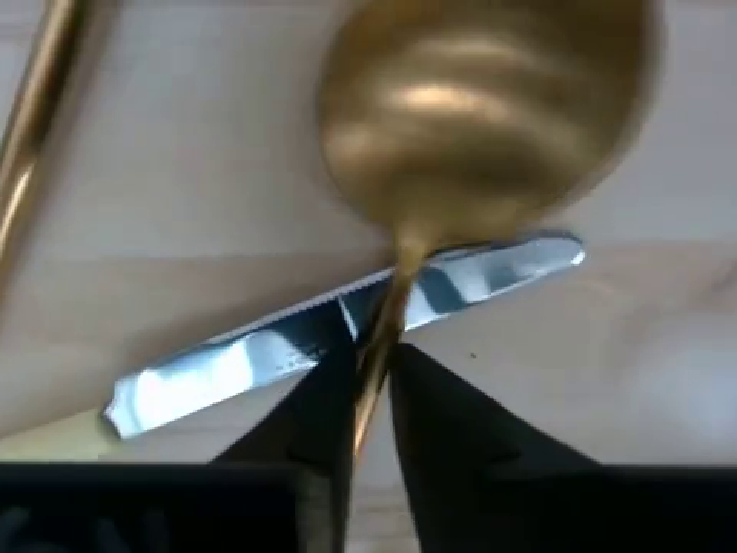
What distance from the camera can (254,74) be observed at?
0.079 meters

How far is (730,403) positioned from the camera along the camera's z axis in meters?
0.123

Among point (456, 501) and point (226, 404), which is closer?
point (456, 501)

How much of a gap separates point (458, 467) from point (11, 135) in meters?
0.086

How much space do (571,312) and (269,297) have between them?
6.2cm

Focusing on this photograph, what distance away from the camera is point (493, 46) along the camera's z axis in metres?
0.084

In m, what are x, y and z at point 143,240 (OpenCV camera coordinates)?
(-0.041, -0.007, 0.087)

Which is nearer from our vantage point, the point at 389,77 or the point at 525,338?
the point at 389,77

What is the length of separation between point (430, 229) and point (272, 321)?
3.5 centimetres

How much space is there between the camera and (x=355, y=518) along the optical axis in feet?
0.407

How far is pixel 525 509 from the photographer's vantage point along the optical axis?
0.161 feet

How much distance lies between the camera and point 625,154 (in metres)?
0.093

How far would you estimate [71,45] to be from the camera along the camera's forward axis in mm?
73

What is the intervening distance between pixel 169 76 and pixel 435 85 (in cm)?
4.3

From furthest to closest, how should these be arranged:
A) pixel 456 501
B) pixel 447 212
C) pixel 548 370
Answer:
pixel 548 370, pixel 447 212, pixel 456 501

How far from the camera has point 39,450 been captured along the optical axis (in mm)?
97

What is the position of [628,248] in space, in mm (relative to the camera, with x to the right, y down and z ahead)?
(51, -6, 101)
